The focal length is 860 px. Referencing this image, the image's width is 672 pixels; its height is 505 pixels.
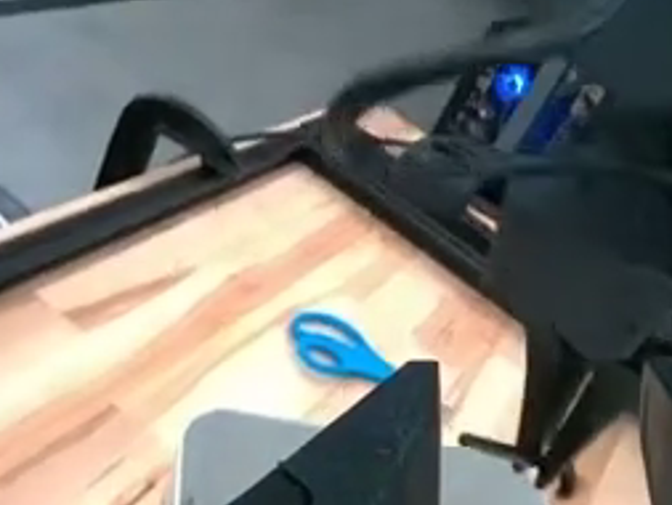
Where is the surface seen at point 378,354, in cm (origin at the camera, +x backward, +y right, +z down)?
(-61.2, 3.2, 7.2)

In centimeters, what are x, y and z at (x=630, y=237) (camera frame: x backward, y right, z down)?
(-22.6, 8.1, -0.4)

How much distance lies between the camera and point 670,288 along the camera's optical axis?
225 millimetres

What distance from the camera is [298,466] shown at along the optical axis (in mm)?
76

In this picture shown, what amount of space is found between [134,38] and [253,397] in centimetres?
242.8

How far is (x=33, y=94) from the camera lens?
92.11 inches

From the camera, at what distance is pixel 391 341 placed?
63.7 centimetres

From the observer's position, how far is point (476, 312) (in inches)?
28.03

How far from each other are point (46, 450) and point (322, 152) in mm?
392

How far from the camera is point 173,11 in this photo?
3054mm

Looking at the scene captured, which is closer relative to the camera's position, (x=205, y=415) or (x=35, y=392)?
(x=205, y=415)

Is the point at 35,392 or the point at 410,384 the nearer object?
the point at 410,384

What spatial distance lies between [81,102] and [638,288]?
2336 millimetres

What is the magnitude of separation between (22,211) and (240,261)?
1.465 meters

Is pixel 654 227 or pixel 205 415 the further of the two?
pixel 205 415

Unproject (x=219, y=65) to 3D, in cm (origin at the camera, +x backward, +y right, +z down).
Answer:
(-289.3, -36.5, -60.9)

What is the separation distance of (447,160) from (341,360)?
12.29 inches

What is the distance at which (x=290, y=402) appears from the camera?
55.3cm

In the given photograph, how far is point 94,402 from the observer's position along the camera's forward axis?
1.636 ft

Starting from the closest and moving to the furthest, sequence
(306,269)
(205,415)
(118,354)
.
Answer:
(205,415), (118,354), (306,269)

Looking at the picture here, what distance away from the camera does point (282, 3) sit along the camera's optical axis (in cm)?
349.6

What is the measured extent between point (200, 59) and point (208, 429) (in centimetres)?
256.5

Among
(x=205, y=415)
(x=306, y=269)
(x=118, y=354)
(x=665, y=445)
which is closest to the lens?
(x=665, y=445)
